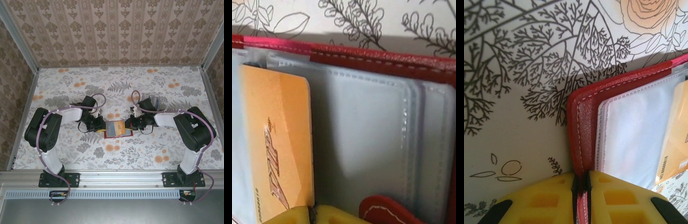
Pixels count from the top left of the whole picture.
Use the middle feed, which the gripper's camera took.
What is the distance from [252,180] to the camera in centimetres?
12.6

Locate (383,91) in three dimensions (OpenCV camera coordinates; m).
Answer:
(0.010, -0.005, 0.080)

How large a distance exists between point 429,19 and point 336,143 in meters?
0.046

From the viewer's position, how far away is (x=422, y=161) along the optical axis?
7.7 centimetres

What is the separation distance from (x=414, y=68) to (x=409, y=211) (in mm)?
38

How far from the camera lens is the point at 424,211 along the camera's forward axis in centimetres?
8.0

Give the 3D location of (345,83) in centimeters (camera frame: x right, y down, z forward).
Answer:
(0.0, -0.8, 8.8)

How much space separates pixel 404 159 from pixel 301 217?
32 mm

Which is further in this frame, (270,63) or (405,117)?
(270,63)

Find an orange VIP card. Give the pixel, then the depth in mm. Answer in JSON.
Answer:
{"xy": [280, 147], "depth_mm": 103}

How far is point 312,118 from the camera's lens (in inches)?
3.96

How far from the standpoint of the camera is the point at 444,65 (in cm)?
7.0

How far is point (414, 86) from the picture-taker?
74mm

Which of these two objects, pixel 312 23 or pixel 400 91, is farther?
pixel 312 23

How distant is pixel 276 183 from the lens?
0.110m

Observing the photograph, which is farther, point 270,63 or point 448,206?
point 270,63

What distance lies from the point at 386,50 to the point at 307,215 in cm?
5.1

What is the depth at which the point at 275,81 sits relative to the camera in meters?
0.098
